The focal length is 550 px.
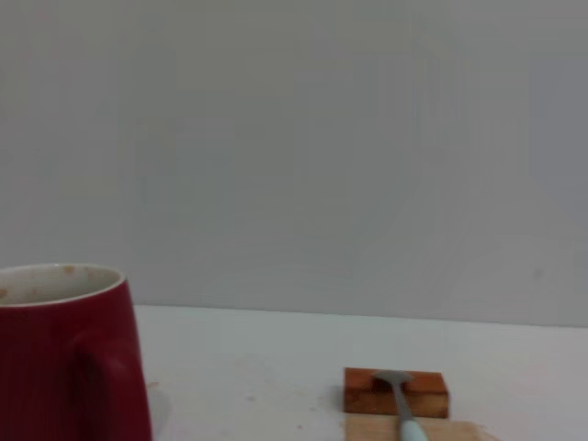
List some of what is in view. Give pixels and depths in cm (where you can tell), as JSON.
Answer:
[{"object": "tan block", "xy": [372, 429]}, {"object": "orange-brown block", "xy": [370, 399], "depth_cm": 32.5}]

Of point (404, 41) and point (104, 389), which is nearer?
point (104, 389)

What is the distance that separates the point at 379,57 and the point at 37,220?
0.338 meters

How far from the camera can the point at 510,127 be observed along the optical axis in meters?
0.455

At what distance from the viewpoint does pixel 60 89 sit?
0.483m

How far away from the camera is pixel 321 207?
485 mm

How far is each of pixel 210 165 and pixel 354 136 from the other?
0.127 metres

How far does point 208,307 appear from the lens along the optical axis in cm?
51.7

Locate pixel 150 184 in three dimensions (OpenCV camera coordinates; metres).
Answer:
(-0.133, -0.033, 0.495)

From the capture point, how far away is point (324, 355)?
415 mm

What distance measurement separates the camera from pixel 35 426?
0.803 feet

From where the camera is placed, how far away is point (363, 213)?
483 millimetres

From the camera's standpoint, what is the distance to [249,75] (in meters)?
0.464

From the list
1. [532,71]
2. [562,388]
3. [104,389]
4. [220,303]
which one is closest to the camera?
[104,389]

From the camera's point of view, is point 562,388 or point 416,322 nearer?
point 562,388

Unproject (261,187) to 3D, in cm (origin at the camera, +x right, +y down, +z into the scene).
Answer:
(-3.4, -3.0, 48.6)

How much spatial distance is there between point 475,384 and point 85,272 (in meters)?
0.256

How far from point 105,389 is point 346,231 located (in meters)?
0.290
